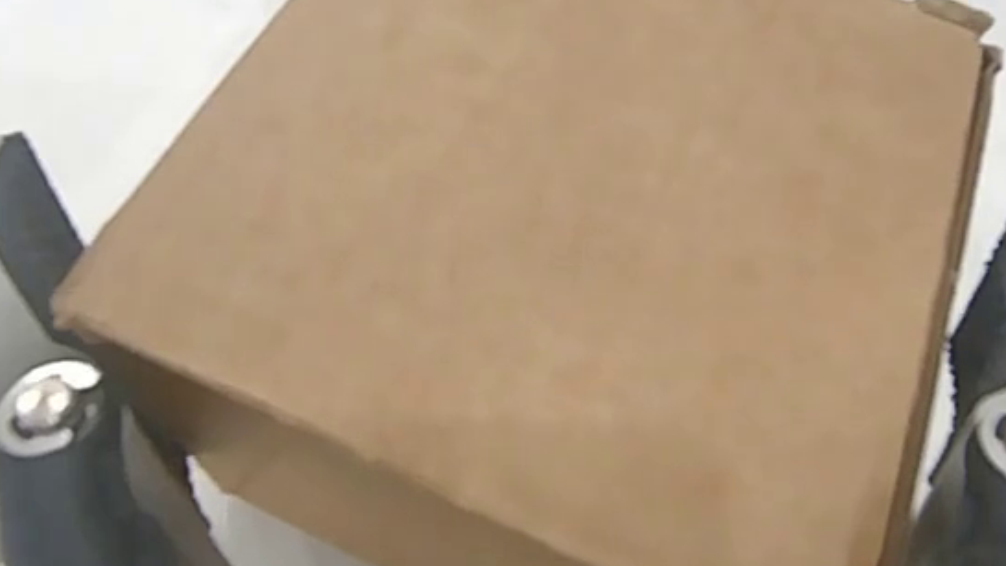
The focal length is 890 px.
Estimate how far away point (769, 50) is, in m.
0.104
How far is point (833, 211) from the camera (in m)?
0.094
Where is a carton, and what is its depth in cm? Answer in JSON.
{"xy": [557, 205], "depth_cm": 9.1}
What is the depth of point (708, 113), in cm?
9.9
